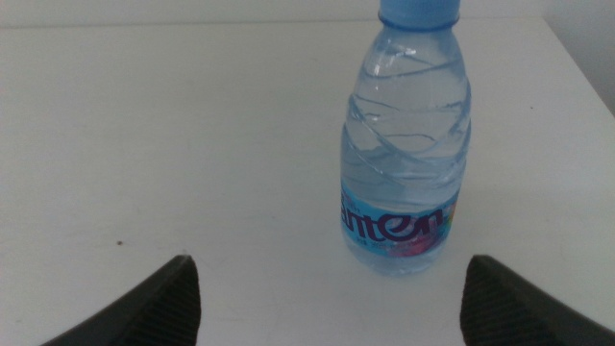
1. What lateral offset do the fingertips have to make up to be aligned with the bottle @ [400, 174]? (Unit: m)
0.036 m to the right.
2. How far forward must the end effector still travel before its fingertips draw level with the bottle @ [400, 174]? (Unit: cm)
8.8 cm.
